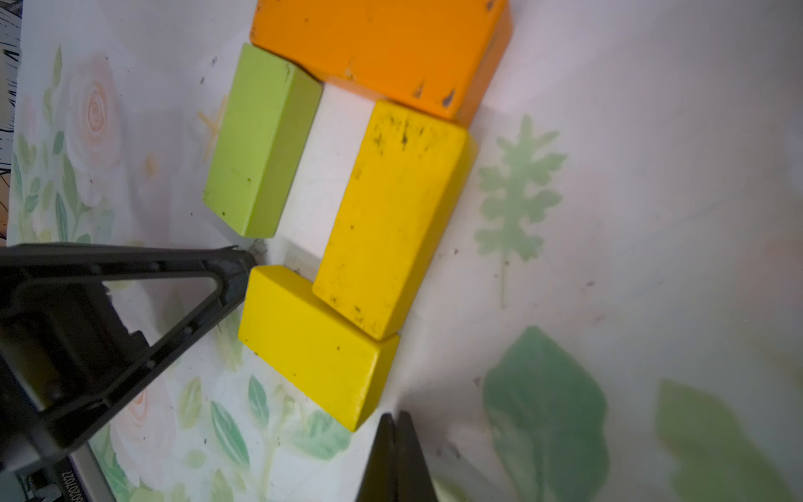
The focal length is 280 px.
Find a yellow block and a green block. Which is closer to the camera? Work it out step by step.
Yellow block: at (416, 155), depth ≈ 7.5 cm
Green block: at (274, 96), depth ≈ 9.6 cm
Compare the depths: 7.5 < 9.6
Closer: yellow block
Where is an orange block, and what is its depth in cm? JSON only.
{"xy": [419, 53], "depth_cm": 7.3}
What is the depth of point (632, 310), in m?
0.068
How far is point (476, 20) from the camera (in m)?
0.067
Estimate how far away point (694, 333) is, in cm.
6.3
